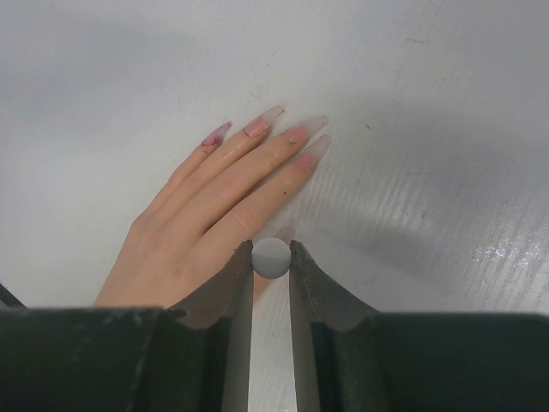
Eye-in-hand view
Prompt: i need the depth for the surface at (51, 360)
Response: It's roughly 0.032 metres from the lens.

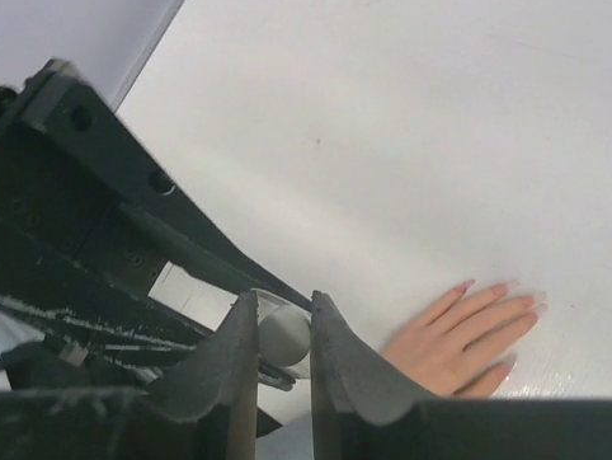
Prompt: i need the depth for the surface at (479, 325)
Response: It's roughly 0.422 metres from the lens.

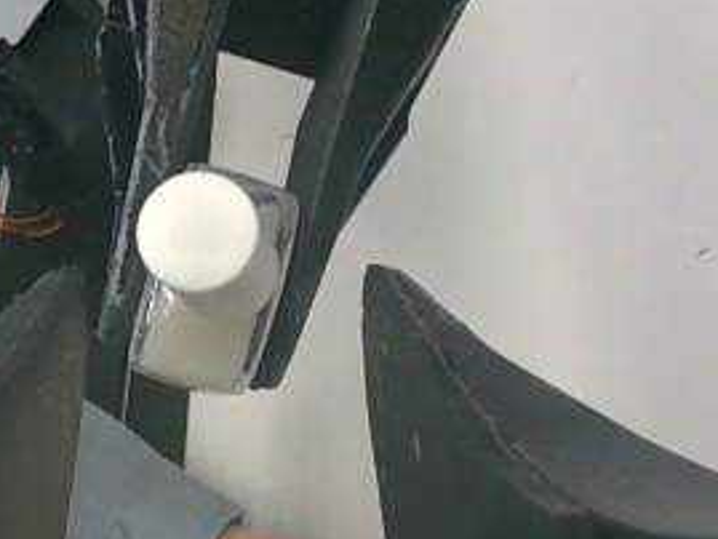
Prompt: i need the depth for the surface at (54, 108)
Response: It's roughly 0.492 metres from the lens.

